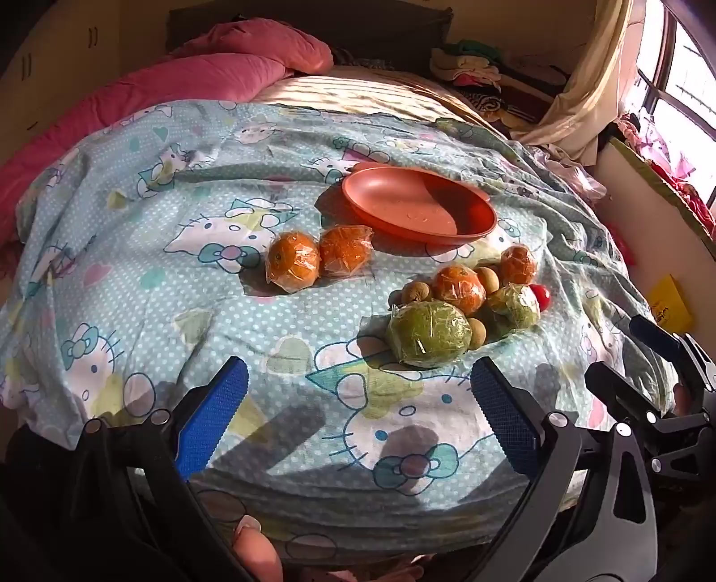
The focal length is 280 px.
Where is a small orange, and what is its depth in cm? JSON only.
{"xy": [291, 261], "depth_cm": 17.3}
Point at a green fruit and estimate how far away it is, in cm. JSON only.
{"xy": [426, 334], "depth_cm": 16.0}
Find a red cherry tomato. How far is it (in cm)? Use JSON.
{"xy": [540, 292], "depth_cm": 21.1}
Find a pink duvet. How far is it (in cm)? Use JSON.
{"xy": [267, 59], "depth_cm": 62.3}
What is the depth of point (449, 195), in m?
0.297
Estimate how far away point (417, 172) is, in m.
0.306
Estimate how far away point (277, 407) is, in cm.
14.3
